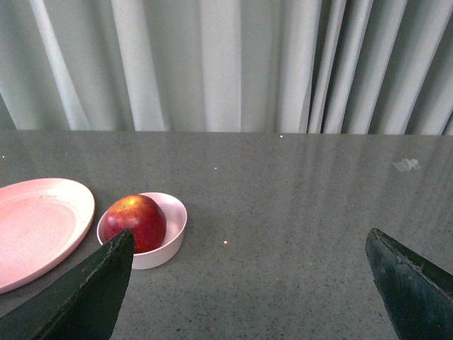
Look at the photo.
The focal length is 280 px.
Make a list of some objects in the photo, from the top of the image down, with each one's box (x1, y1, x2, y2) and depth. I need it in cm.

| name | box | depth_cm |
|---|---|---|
| white curtain | [0, 0, 453, 135] | 60.4 |
| pink plate | [0, 178, 95, 294] | 43.3 |
| pink bowl | [97, 193, 187, 269] | 41.6 |
| red apple | [100, 194, 166, 254] | 34.5 |

